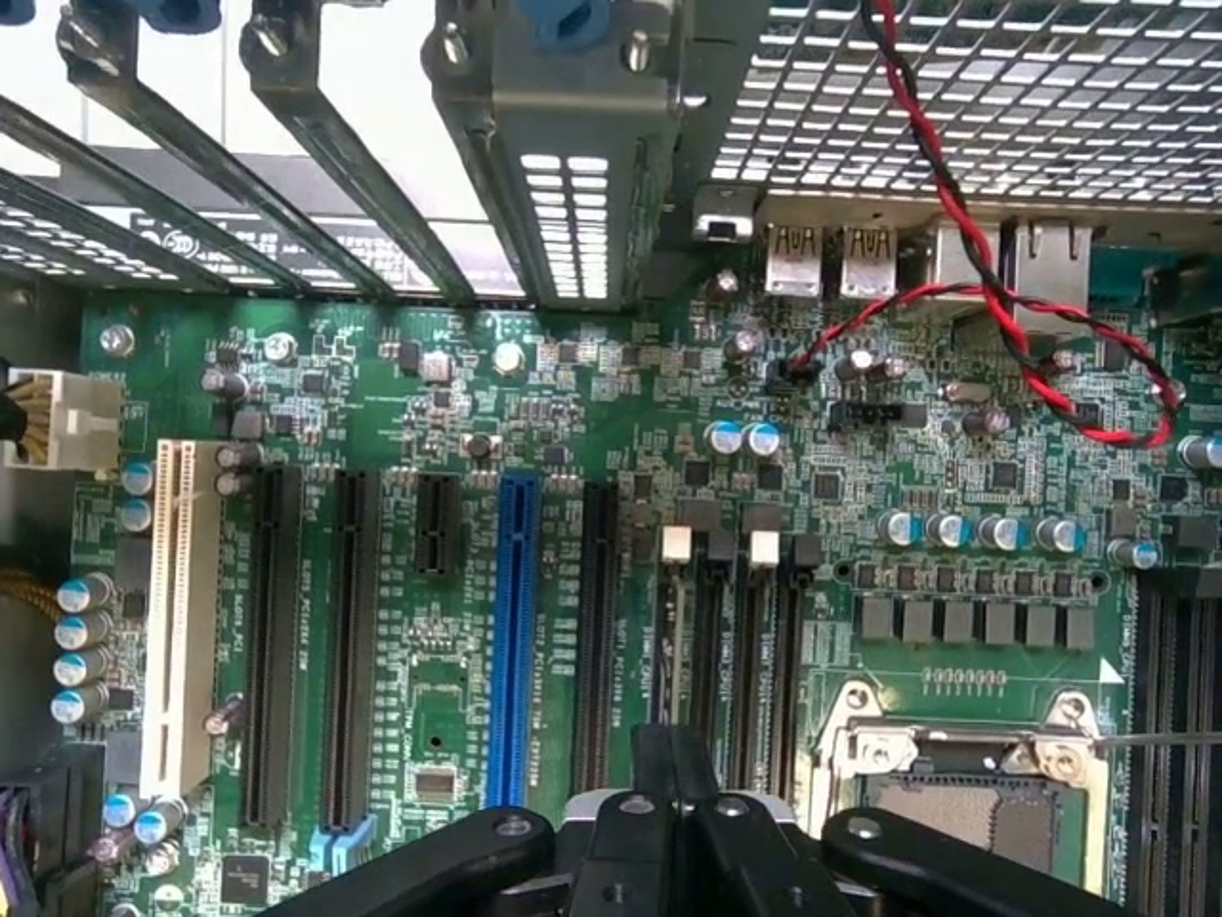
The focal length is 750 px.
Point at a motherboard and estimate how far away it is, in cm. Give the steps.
Position in the image: (409, 549)
Endpoints: (80, 593), (1134, 573)
Size in the image = √((1134 − 80)² + (593 − 573)²) = 1054 px
Physical size ≈ 26.7 cm
Distance from the camera = focal length × physical size / size in the image = 750 × 26.7 / 1054 = 19.0 cm
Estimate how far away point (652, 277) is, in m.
0.19
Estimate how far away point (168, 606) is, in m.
0.18
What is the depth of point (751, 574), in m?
0.18
